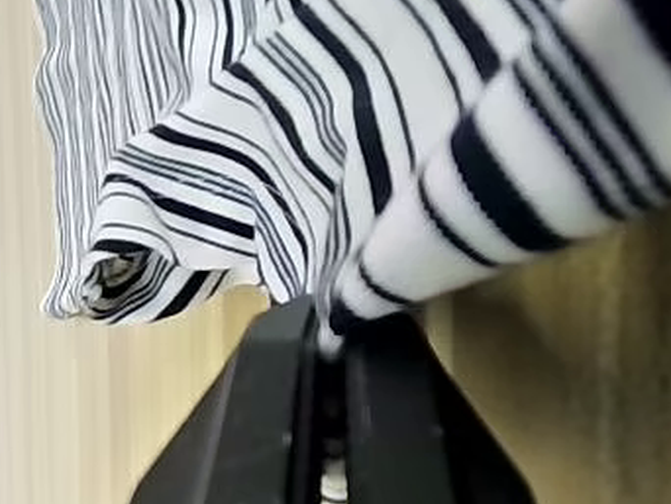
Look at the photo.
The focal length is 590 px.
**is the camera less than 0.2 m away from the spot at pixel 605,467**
yes

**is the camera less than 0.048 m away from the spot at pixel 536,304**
no

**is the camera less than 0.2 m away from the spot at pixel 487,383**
yes

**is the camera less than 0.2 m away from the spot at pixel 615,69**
yes

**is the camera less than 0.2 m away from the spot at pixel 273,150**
yes

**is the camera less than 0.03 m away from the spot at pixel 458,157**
no

